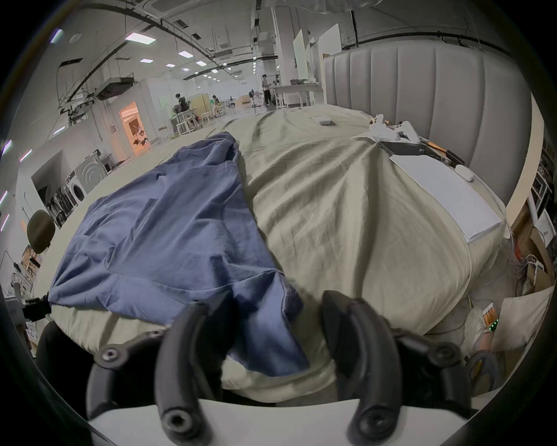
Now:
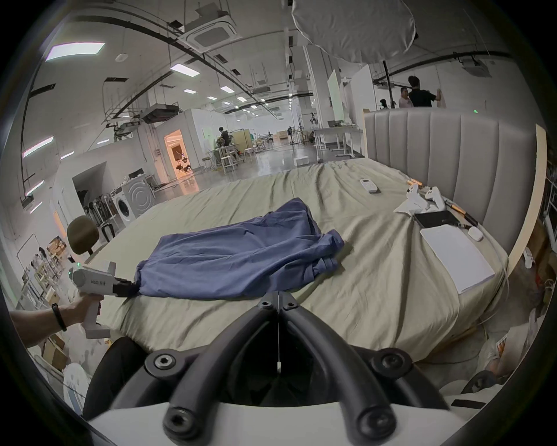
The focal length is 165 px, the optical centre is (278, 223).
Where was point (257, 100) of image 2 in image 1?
[218, 63]
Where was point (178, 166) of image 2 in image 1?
[136, 141]
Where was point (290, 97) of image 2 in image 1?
[254, 60]
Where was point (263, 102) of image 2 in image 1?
[225, 66]
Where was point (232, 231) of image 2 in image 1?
[144, 179]
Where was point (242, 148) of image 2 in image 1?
[200, 112]
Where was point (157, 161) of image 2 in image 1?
[113, 138]
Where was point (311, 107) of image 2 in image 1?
[276, 70]
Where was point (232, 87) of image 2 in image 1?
[191, 51]
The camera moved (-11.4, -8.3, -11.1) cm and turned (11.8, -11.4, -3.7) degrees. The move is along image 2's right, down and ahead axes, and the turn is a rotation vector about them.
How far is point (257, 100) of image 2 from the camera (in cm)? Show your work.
Match in image 1: (218, 63)
Lens distortion: too large to triangulate
Estimated depth: about 589.9 cm
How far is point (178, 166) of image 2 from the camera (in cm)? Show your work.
Match in image 1: (136, 141)
Lens distortion: too large to triangulate
Estimated depth: about 629.0 cm
